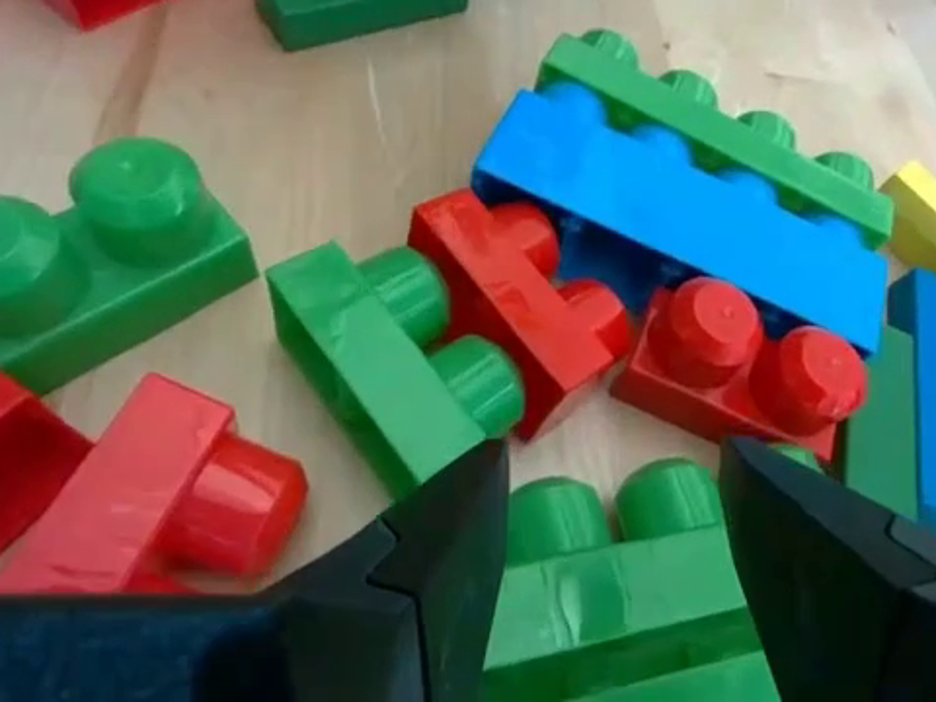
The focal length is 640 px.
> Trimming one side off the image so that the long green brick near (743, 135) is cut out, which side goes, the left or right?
Right.
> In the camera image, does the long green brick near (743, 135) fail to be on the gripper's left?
Yes.
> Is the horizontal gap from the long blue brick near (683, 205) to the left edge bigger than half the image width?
Yes.
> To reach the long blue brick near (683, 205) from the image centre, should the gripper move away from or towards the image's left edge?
Away from.
